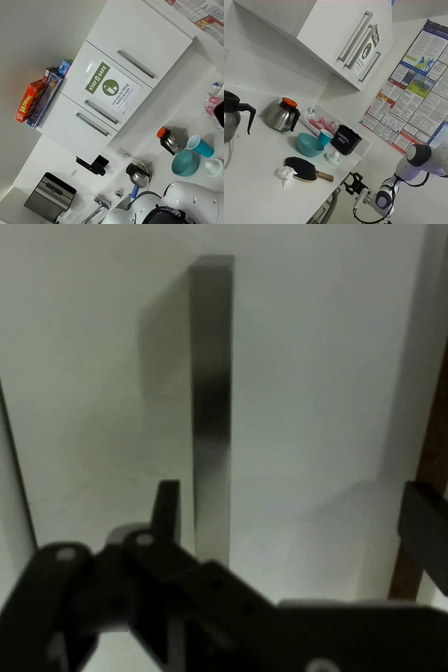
Length of the straight line joining the straight grey bar handle at (211,380) and the surface at (158,395)?
a. 0.8 inches
b. 1.4 inches
Answer:
b.
Length of the straight line joining the surface at (8,505) and the surface at (164,575)?
a. 4.5 inches
b. 12.0 inches
c. 7.4 inches
d. 2.8 inches
Answer:
a.
Length of the straight line joining the surface at (33,391) and the surface at (239,276)?
a. 1.6 inches
b. 3.3 inches
Answer:
b.
Length of the straight line joining the surface at (380,392) and the surface at (300,491)?
a. 1.9 inches
b. 3.9 inches
Answer:
a.
From where this photo was taken, how far away is the straight grey bar handle at (211,380)?
a. 2.8 inches
b. 10.7 inches
c. 5.4 inches
d. 21.0 inches
Answer:
c.
